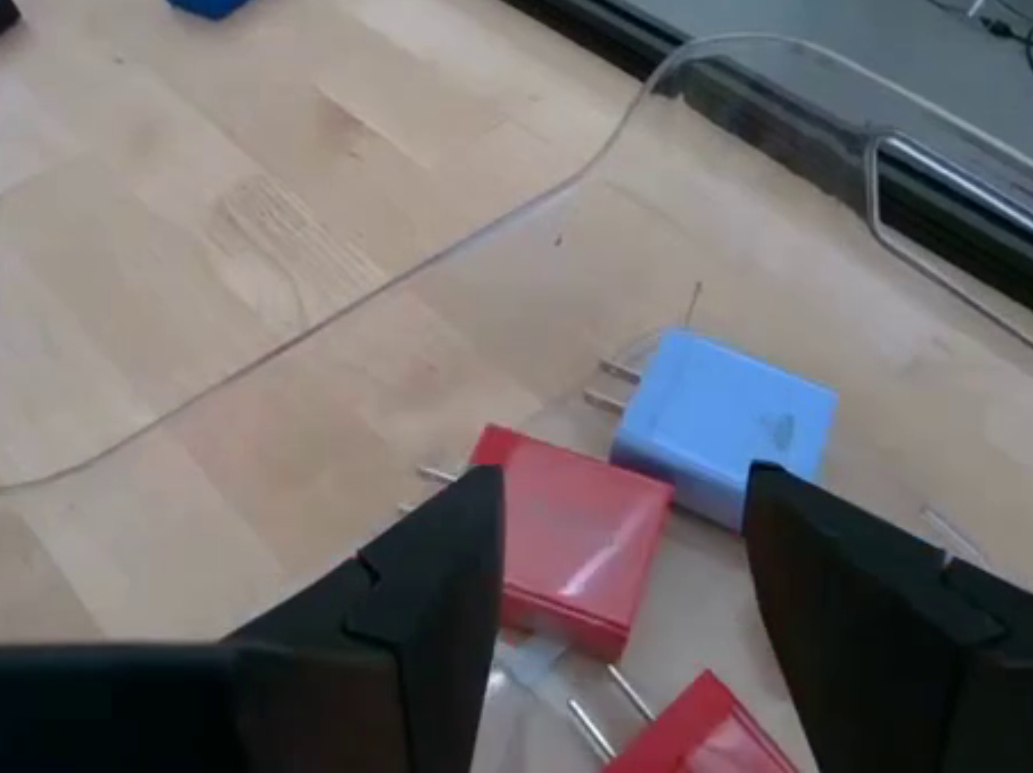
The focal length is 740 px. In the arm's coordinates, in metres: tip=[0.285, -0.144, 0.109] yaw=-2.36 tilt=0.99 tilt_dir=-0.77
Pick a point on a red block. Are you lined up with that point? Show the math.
Red block: at (585, 510)
Going straight down, the gripper lands at: (601, 670)
Gap right in the picture: about -0.003 m
Gap up in the picture: about 0.035 m
Picture right, in the arm's axes = (cos(yaw), sin(yaw)) = (cos(-2.36), sin(-2.36)) = (-0.710, -0.704)
Picture up, in the arm's axes = (-sin(yaw), cos(yaw)) = (0.704, -0.710)
Move = gap right * picture right + gap up * picture up = -0.003 * (-0.710, -0.704) + 0.035 * (0.704, -0.710) = (0.027, -0.023) m
Goal = tip + move = (0.285, -0.144) + (0.027, -0.023) = (0.312, -0.167) m
Distance to move = sqrt(0.027^2 + (-0.023)^2) = 0.035 m
Lined up (within 0.02 m)? 0.035 >= 0.02, so no
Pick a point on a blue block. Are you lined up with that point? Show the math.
Blue block: at (722, 410)
Going straight down, the gripper lands at: (601, 670)
Gap right in the picture: about 0.038 m
Gap up in the picture: about 0.068 m
Picture right, in the arm's axes = (cos(yaw), sin(yaw)) = (cos(-2.36), sin(-2.36)) = (-0.710, -0.704)
Picture up, in the arm's axes = (-sin(yaw), cos(yaw)) = (0.704, -0.710)
Move = gap right * picture right + gap up * picture up = 0.038 * (-0.710, -0.704) + 0.068 * (0.704, -0.710) = (0.021, -0.075) m
Goal = tip + move = (0.285, -0.144) + (0.021, -0.075) = (0.306, -0.219) m
Distance to move = sqrt(0.021^2 + (-0.075)^2) = 0.078 m
Lined up (within 0.02 m)? 0.078 >= 0.02, so no
